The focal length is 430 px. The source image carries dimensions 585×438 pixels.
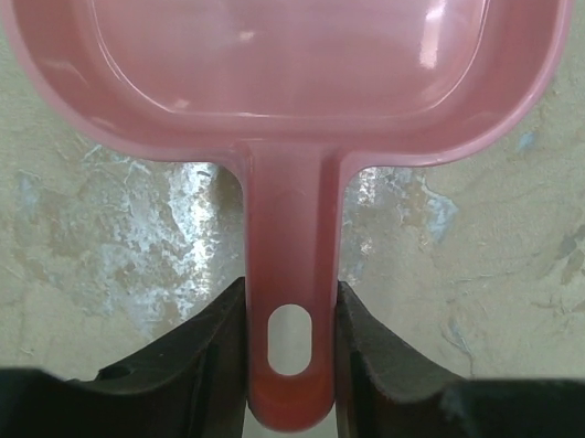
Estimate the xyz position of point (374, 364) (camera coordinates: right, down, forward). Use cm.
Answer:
(1.5, 2.6, 7.7)

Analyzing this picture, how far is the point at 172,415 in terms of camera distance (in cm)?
6.3

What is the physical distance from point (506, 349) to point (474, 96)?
14.8cm

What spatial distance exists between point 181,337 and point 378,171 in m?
0.112

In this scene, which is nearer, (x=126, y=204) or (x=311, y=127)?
(x=311, y=127)

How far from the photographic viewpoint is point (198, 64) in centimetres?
13.7

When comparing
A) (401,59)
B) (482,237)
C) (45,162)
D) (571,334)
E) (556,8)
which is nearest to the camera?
(556,8)

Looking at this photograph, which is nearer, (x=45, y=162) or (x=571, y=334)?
(x=45, y=162)

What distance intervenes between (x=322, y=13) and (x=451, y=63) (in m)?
0.045

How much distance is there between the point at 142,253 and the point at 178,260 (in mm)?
15

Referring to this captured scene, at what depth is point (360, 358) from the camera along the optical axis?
0.266 feet

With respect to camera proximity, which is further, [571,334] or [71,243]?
[571,334]

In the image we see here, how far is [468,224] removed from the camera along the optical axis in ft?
0.623

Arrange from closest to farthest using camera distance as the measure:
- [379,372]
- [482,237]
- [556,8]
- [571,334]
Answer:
[379,372] < [556,8] < [482,237] < [571,334]

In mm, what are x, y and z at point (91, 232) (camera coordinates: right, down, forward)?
(-82, 5, 180)

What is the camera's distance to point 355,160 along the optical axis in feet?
0.376

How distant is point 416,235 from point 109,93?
0.133 metres

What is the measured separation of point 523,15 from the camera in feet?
0.402

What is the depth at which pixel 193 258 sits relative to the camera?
18.7 centimetres

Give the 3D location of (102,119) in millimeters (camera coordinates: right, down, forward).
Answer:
(-52, -27, 119)

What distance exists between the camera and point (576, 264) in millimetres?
202

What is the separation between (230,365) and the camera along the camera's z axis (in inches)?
4.08

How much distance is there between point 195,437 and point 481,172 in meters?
0.155
